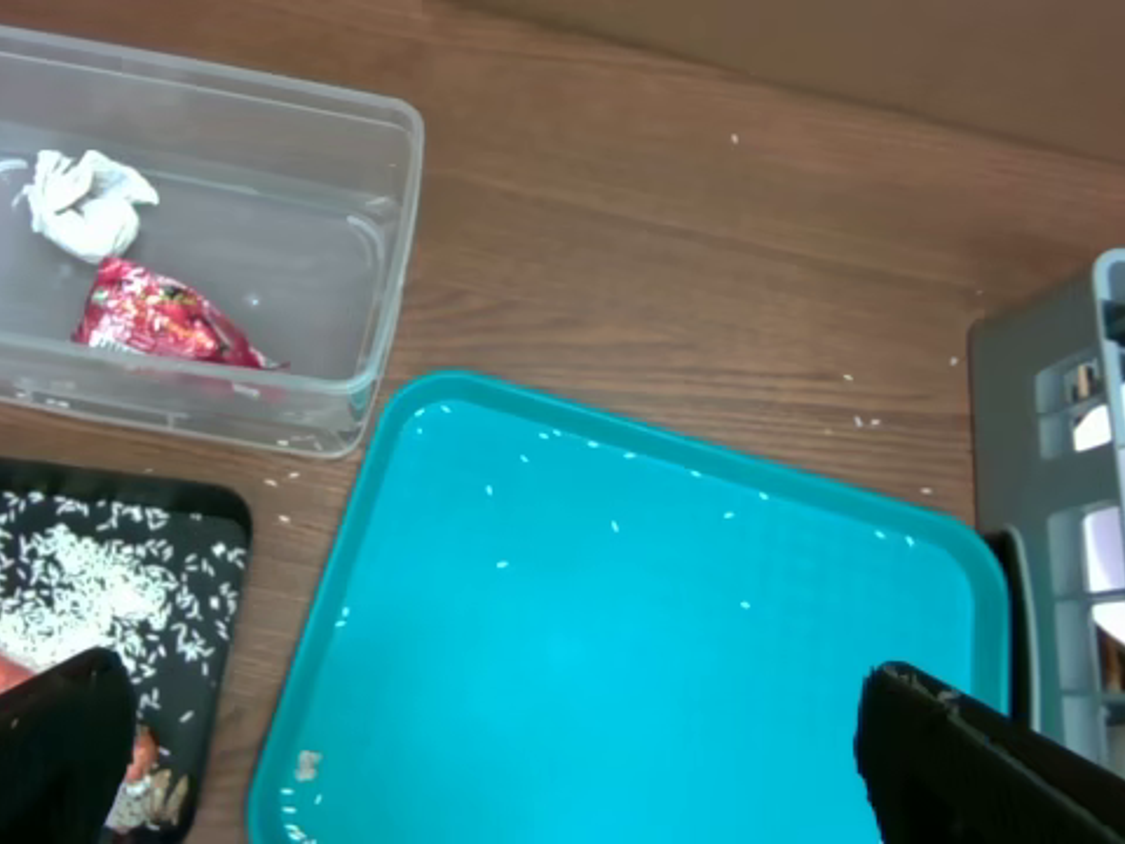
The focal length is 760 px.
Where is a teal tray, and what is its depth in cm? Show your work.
Pixel: (685, 613)
Endpoints: (312, 607), (1006, 607)
Size in the image = 1006 - 312 = 694 px
Actual size: about 42.5 cm
Distance = focal length * actual size / size in the image = 760 * 42.5 / 694 = 46.5 cm
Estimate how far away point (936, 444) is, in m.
0.53
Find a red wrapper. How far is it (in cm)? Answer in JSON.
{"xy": [165, 317], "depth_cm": 46.1}
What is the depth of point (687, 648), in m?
0.45
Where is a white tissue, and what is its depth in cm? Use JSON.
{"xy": [83, 198], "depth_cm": 47.0}
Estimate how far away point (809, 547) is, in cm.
48.4
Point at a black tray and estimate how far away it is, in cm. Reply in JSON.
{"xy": [181, 516], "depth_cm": 44.2}
